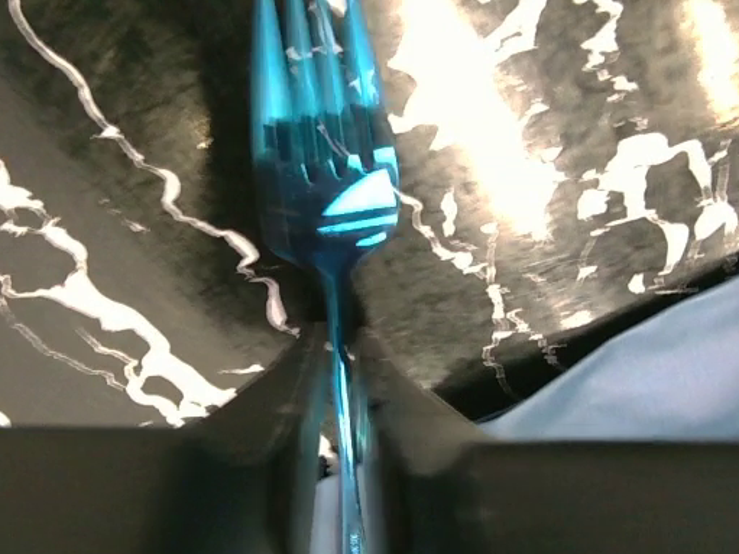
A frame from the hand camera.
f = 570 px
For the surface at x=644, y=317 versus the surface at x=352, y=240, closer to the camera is the surface at x=352, y=240.
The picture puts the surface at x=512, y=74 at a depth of 12.1 cm.
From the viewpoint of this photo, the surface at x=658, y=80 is 12.6 cm away.
